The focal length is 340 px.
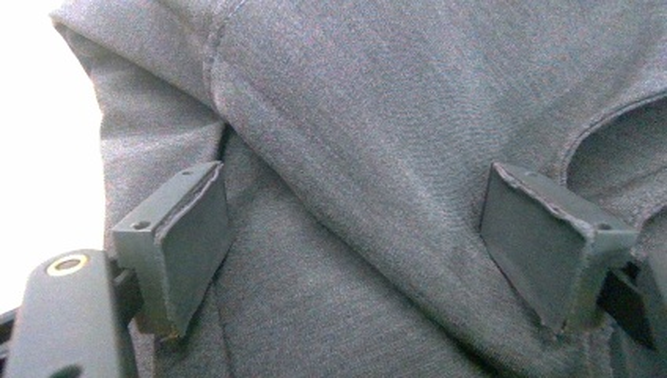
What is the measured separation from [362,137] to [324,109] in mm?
17

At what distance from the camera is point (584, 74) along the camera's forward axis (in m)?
0.15

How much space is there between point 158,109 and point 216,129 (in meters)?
0.03

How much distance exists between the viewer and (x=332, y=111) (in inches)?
4.69

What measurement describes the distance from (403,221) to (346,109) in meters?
0.04

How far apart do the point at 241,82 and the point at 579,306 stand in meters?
0.12

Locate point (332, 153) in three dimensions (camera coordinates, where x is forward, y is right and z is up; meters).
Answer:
(0.121, 0.000, 0.013)

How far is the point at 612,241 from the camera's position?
70mm

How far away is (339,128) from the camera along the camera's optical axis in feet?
0.39

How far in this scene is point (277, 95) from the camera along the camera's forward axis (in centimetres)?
12.4

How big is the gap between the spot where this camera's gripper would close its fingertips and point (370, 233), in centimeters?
1.6

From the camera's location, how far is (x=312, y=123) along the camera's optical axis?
12.1 centimetres

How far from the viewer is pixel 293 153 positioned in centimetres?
12.1

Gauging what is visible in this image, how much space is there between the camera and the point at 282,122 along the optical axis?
12.3 centimetres

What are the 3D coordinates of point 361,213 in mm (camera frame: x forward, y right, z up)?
(121, 10, -8)

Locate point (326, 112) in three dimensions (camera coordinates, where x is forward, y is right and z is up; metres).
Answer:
(0.120, -0.003, 0.027)

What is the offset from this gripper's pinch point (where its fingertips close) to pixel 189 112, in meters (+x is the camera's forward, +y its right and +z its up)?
(0.040, -0.074, 0.036)

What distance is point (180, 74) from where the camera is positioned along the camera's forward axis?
0.481ft

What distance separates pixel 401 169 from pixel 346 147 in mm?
21

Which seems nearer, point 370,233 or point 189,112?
point 370,233

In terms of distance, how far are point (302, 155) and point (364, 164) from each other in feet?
0.07
